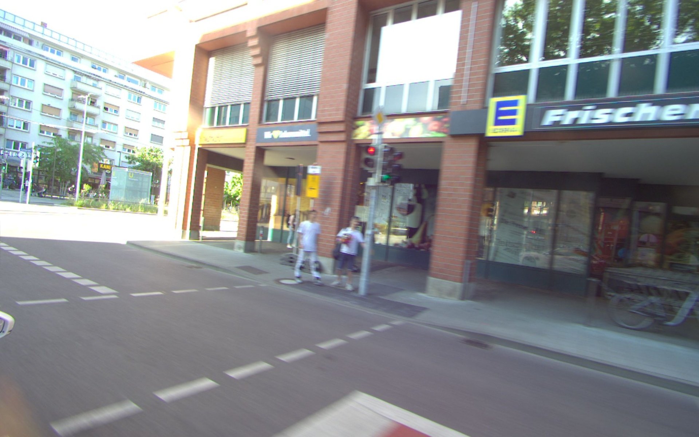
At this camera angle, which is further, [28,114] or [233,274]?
[28,114]

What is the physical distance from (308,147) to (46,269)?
7.24 m

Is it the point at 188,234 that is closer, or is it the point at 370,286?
the point at 370,286

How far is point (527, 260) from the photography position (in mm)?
11367

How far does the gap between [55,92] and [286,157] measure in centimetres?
5651

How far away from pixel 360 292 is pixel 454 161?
3.71m

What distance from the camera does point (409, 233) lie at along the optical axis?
533 inches

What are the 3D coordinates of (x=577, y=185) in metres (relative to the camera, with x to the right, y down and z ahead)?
(6.76, -1.22, 10.71)

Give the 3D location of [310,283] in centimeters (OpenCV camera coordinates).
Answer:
(-102, 135, 908)

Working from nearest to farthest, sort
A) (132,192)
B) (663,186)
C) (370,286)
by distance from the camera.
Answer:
(370,286) → (663,186) → (132,192)

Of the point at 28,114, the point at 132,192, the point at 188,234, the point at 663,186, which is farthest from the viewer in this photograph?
the point at 28,114

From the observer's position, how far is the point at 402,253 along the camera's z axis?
13.7 m

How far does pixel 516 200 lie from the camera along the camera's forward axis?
11.6 metres

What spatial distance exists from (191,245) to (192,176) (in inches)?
115

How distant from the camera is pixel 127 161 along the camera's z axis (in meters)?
59.9

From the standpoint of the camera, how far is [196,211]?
1465cm

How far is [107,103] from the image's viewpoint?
56.7 meters

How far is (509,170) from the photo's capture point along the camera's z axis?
11.5m

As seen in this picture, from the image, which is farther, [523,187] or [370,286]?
[523,187]

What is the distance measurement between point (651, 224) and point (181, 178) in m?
16.7

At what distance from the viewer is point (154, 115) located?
62.9 m

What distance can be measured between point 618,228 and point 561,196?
6.49 ft

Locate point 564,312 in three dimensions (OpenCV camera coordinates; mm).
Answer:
(4803, 1822, 8102)
